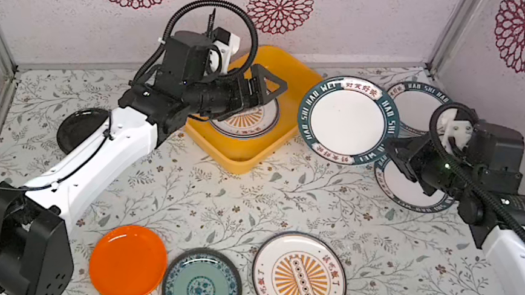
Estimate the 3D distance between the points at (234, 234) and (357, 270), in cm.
25.1
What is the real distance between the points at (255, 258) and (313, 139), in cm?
26.3
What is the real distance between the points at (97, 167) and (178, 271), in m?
0.439
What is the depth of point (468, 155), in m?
0.632
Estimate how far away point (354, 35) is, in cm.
123.3
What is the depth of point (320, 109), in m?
0.861
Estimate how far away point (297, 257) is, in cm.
90.0
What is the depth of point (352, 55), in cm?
128.7
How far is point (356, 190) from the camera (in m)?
1.002
